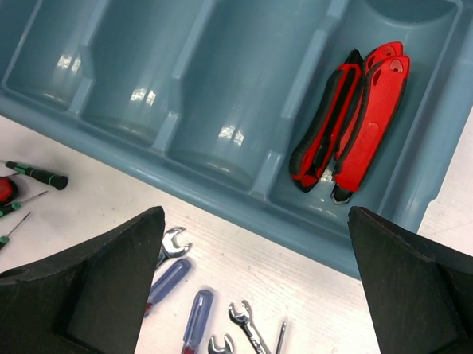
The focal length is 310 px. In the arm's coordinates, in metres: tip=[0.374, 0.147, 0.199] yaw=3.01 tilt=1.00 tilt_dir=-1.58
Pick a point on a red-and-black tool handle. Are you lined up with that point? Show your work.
Red-and-black tool handle: pixel (310, 158)
Spot straight below the gripper: (285, 213)
Gap right in the picture ~ 0.024 m
Gap up in the picture ~ 0.055 m
Picture right, in the arm's axes = (cos(yaw), sin(yaw)) = (cos(3.01), sin(3.01)) = (-0.991, 0.131)
Picture up, in the arm's axes = (-sin(yaw), cos(yaw)) = (-0.131, -0.991)
Move = gap right * picture right + gap up * picture up = 0.024 * (-0.991, 0.131) + 0.055 * (-0.131, -0.991) = (-0.031, -0.051) m
Goal = tip + move = (0.374, 0.147) + (-0.031, -0.051) = (0.343, 0.096) m
Distance to move = sqrt((-0.031)**2 + (-0.051)**2) = 0.060 m
Lined up (within 0.02 m)? 0.060 >= 0.02, so no
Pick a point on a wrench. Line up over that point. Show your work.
Wrench: pixel (243, 320)
Spot straight below the gripper: (285, 213)
Gap right in the picture ~ -0.058 m
Gap up in the picture ~ -0.119 m
Picture right, in the arm's axes = (cos(yaw), sin(yaw)) = (cos(3.01), sin(3.01)) = (-0.991, 0.131)
Picture up, in the arm's axes = (-sin(yaw), cos(yaw)) = (-0.131, -0.991)
Move = gap right * picture right + gap up * picture up = -0.058 * (-0.991, 0.131) + (-0.119) * (-0.131, -0.991) = (0.073, 0.110) m
Goal = tip + move = (0.374, 0.147) + (0.073, 0.110) = (0.447, 0.257) m
Distance to move = sqrt(0.073**2 + 0.110**2) = 0.132 m
Lined up before moving (within 0.02 m)? 0.132 >= 0.02, so no
